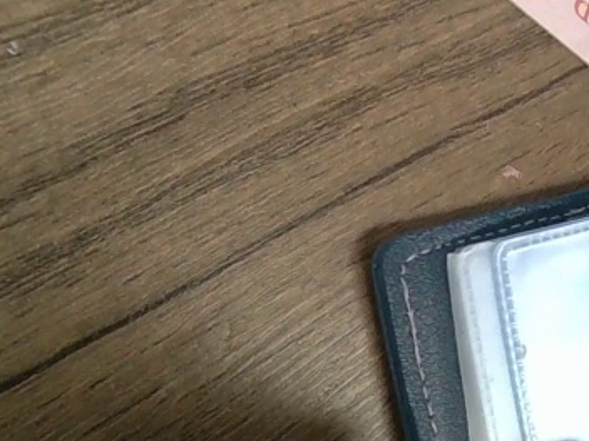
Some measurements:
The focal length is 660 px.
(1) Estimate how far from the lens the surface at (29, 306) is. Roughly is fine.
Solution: around 9 cm
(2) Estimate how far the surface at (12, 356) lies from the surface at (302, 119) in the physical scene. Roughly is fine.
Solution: around 5 cm
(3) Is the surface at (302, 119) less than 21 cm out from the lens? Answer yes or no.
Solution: yes
